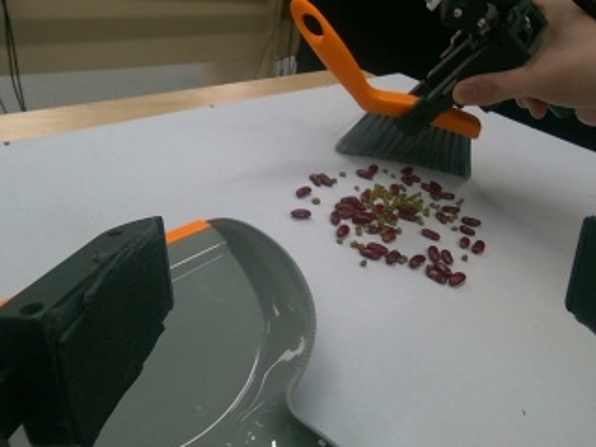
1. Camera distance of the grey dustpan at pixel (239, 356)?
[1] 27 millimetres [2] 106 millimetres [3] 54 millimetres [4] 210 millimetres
[4]
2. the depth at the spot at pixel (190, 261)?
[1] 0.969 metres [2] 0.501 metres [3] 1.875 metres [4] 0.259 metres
[4]
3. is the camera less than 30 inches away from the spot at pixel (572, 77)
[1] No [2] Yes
[2]
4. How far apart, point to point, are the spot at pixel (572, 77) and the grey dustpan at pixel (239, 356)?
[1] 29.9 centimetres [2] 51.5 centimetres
[1]
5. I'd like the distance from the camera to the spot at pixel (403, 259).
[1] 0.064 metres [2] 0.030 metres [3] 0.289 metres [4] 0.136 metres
[3]
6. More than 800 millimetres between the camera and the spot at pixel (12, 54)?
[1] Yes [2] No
[1]
